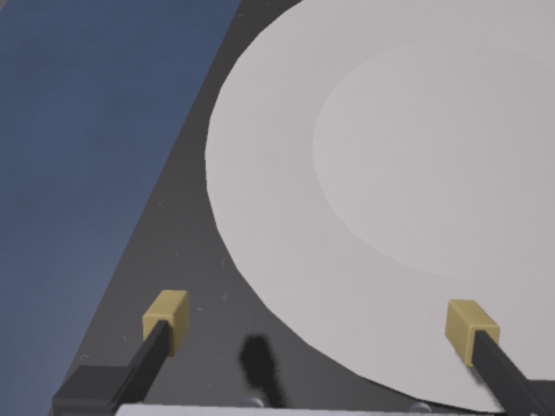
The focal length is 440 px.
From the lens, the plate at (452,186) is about 220 millimeters away.
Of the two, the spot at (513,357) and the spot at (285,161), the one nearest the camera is the spot at (513,357).
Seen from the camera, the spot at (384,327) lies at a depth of 184 millimeters.
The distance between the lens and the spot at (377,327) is 184 millimeters.
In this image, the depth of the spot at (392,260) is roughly 206 millimeters.
